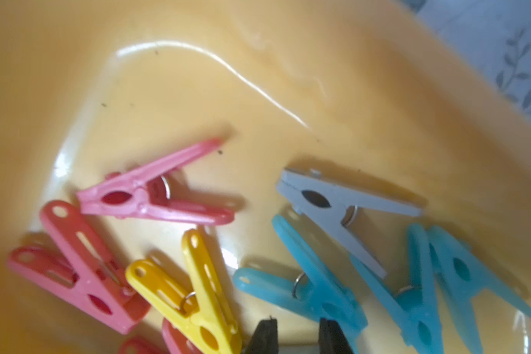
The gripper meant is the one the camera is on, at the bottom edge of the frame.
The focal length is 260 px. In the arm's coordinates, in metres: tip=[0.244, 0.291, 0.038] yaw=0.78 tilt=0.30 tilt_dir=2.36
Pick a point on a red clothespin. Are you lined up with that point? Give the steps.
Red clothespin: pixel (82, 276)
Where the gripper would land: (299, 313)
Offset right in the picture ≈ -0.085 m
Offset up in the picture ≈ 0.018 m
Picture right, in the arm's axes = (cos(yaw), sin(yaw)) = (cos(0.78), sin(0.78)) = (0.711, 0.703)
Picture up, in the arm's axes = (-sin(yaw), cos(yaw)) = (-0.703, 0.711)
Move = offset right × picture right + offset up × picture up = -0.085 × (0.711, 0.703) + 0.018 × (-0.703, 0.711) = (-0.073, -0.047) m
Goal = tip + move = (0.244, 0.291) + (-0.073, -0.047) = (0.171, 0.244) m
Distance to move = √((-0.073)² + (-0.047)²) = 0.087 m
Lined up (within 0.02 m)? 0.087 ≥ 0.02, so no
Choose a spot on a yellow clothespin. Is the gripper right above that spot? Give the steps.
Yellow clothespin: pixel (205, 321)
Where the gripper would land: (299, 313)
Offset right in the picture ≈ -0.038 m
Offset up in the picture ≈ 0.000 m
Picture right, in the arm's axes = (cos(yaw), sin(yaw)) = (cos(0.78), sin(0.78)) = (0.711, 0.703)
Picture up, in the arm's axes = (-sin(yaw), cos(yaw)) = (-0.703, 0.711)
Move = offset right × picture right + offset up × picture up = -0.038 × (0.711, 0.703) + 0.000 × (-0.703, 0.711) = (-0.027, -0.027) m
Goal = tip + move = (0.244, 0.291) + (-0.027, -0.027) = (0.217, 0.264) m
Distance to move = √((-0.027)² + (-0.027)²) = 0.038 m
Lined up (within 0.02 m)? 0.038 ≥ 0.02, so no
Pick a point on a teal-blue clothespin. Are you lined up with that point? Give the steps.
Teal-blue clothespin: pixel (411, 308)
Where the gripper would land: (299, 313)
Offset right in the picture ≈ 0.045 m
Offset up in the picture ≈ 0.004 m
Picture right, in the arm's axes = (cos(yaw), sin(yaw)) = (cos(0.78), sin(0.78)) = (0.711, 0.703)
Picture up, in the arm's axes = (-sin(yaw), cos(yaw)) = (-0.703, 0.711)
Move = offset right × picture right + offset up × picture up = 0.045 × (0.711, 0.703) + 0.004 × (-0.703, 0.711) = (0.029, 0.034) m
Goal = tip + move = (0.244, 0.291) + (0.029, 0.034) = (0.273, 0.325) m
Distance to move = √(0.029² + 0.034²) = 0.045 m
Lined up (within 0.02 m)? 0.045 ≥ 0.02, so no
